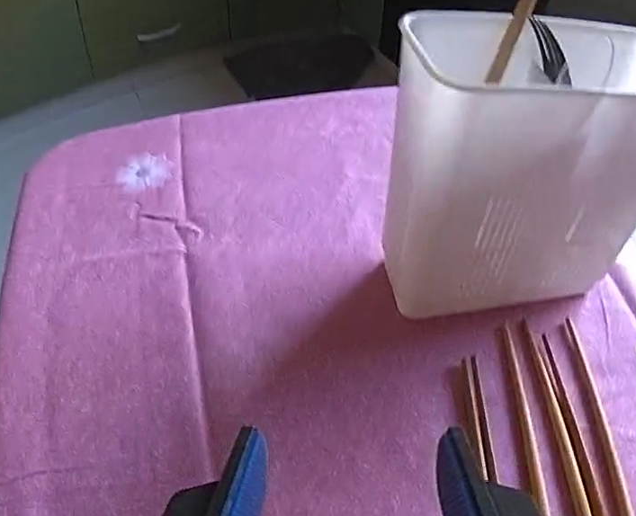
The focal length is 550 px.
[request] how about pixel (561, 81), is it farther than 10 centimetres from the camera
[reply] Yes
